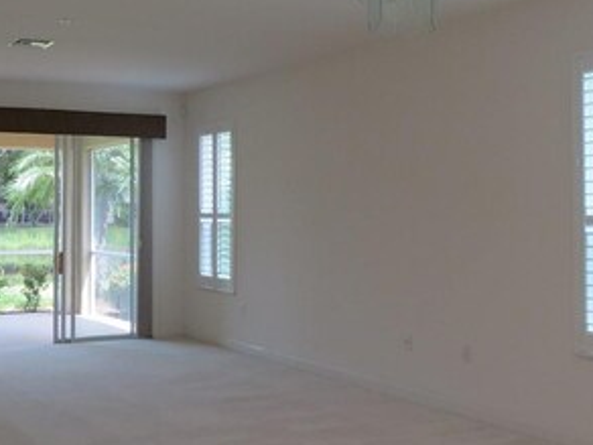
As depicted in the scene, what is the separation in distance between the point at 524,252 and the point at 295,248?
269 centimetres

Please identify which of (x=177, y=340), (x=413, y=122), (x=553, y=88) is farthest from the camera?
(x=177, y=340)

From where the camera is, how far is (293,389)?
6.81 meters

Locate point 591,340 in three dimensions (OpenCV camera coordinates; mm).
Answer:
(1579, 627, 5062)

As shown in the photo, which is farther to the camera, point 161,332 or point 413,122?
point 161,332

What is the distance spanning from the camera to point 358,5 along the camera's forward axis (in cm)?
552

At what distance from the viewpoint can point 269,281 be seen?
8.20 metres

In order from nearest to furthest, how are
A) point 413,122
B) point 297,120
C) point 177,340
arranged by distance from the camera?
point 413,122
point 297,120
point 177,340

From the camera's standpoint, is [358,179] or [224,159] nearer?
[358,179]

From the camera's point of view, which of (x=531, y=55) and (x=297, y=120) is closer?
(x=531, y=55)

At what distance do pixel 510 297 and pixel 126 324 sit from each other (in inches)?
197

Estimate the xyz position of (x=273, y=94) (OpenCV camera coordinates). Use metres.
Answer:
(-0.20, -1.12, 8.10)

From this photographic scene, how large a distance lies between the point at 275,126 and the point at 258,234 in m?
0.98

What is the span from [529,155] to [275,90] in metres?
3.13

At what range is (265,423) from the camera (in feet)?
18.7

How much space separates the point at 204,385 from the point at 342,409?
127cm

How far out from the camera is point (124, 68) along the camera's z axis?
310 inches

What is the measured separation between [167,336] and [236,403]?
10.8 feet

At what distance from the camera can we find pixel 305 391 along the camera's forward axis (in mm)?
6737

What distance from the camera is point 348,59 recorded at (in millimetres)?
7114

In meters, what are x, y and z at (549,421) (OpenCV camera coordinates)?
(1.42, 1.11, 5.34)

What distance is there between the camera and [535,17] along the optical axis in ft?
17.7

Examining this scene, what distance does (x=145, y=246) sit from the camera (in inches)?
370
